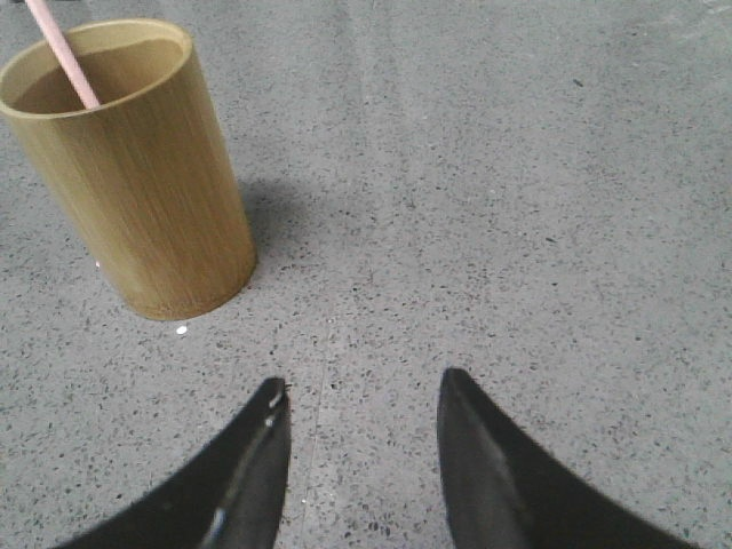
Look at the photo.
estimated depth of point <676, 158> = 14.4 in
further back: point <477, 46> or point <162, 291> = point <477, 46>
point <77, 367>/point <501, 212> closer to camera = point <77, 367>
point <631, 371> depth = 10.4 in
